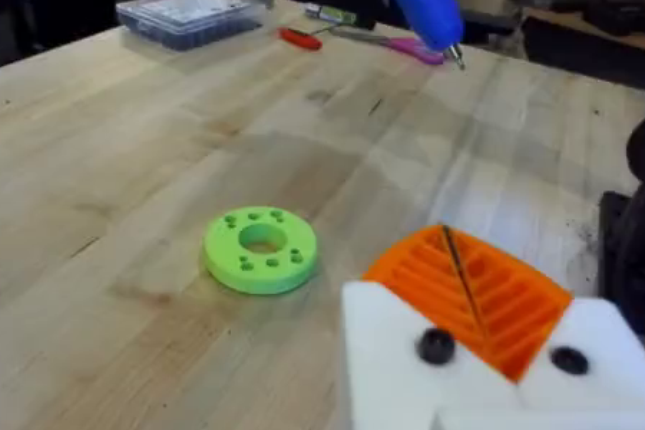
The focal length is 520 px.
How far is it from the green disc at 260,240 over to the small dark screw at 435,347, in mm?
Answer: 327 millimeters
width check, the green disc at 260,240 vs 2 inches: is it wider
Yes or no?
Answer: Yes
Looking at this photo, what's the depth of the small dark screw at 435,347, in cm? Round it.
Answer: 11 centimeters
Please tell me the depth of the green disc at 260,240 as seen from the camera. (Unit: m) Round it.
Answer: 0.43 meters
